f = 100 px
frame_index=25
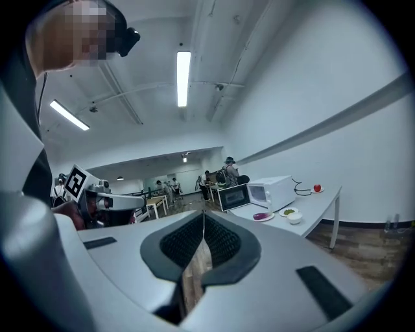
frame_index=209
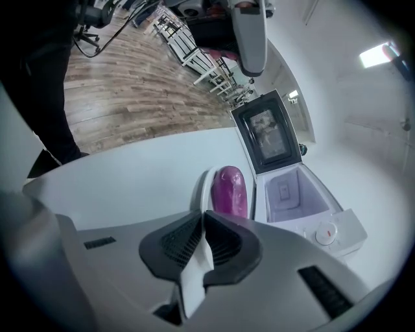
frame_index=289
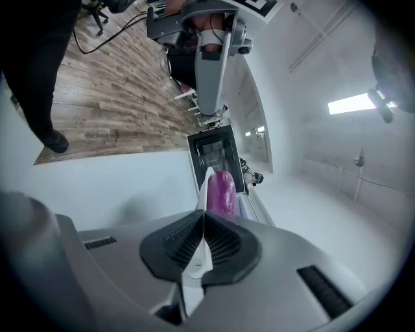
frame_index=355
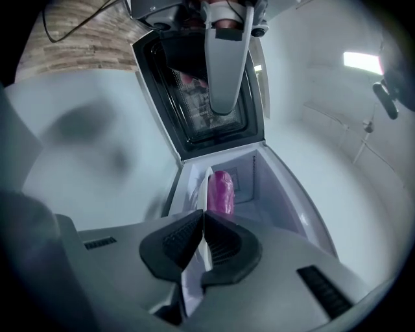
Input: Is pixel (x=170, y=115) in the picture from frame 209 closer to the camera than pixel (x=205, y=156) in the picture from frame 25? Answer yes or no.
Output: Yes
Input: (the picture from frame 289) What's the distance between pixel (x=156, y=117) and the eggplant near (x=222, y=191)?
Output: 1.8 metres
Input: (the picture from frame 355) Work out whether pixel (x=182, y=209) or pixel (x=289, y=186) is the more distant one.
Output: Pixel (x=182, y=209)
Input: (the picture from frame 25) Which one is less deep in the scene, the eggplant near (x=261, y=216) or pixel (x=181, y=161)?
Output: The eggplant near (x=261, y=216)
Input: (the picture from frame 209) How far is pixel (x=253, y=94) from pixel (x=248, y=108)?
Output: 5.0 metres
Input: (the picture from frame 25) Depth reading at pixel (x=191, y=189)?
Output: 5.7 metres
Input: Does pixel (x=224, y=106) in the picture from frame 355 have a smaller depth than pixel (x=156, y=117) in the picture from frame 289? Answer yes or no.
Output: Yes
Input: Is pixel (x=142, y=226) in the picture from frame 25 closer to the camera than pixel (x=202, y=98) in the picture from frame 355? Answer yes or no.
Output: Yes
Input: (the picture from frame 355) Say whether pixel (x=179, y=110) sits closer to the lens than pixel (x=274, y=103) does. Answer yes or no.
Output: Yes
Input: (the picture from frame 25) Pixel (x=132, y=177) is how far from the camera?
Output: 4.7 metres
